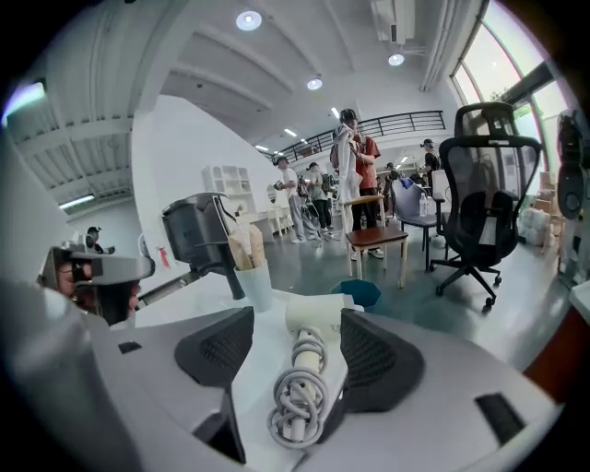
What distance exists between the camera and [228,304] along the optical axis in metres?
0.374

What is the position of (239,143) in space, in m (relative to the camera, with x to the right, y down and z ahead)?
(-1.323, -2.203, 2.755)

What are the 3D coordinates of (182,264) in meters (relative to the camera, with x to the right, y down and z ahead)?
(-0.891, 0.213, 0.910)

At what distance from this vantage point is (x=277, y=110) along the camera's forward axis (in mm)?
4534

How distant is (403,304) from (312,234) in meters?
2.107

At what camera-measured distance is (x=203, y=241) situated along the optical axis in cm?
113.3

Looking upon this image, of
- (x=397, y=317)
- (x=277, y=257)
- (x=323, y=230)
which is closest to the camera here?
(x=397, y=317)

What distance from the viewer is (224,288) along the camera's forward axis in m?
0.474

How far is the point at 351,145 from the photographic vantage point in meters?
1.024

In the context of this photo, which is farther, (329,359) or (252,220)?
(252,220)

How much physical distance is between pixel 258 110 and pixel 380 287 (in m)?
7.078

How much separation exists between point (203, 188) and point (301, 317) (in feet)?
8.636

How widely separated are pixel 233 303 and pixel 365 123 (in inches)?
263.87

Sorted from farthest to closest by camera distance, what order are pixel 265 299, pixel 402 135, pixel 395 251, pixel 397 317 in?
1. pixel 402 135
2. pixel 395 251
3. pixel 397 317
4. pixel 265 299

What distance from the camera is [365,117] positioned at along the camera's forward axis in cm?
405.7

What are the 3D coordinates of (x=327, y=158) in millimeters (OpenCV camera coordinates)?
(1263, -3125, 4962)

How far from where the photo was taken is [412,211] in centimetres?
116.4

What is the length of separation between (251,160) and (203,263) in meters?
2.851

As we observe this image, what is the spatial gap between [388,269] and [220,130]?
3.795 m

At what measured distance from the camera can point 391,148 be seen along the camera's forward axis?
403.4 cm

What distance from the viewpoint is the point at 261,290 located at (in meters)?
0.298

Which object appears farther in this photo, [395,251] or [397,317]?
[395,251]

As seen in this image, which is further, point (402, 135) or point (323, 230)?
point (402, 135)
